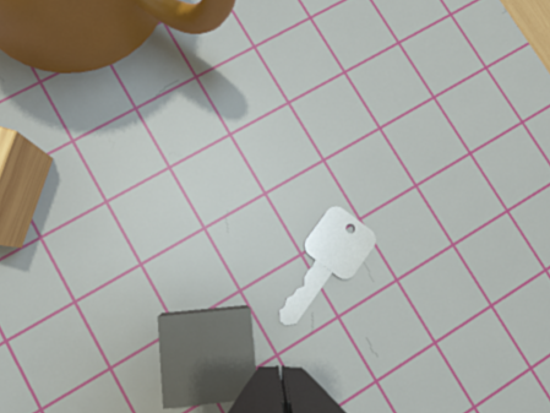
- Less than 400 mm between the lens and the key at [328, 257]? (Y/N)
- Y
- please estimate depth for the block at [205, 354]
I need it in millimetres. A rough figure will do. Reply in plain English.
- The distance from the camera to the block at [205, 354] comes out to 158 mm.
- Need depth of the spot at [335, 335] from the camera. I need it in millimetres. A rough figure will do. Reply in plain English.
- The range from the camera to the spot at [335, 335] is 182 mm.
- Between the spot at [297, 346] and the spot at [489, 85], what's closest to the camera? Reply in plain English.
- Measured from the camera, the closer of the spot at [297, 346] and the spot at [489, 85] is the spot at [297, 346].
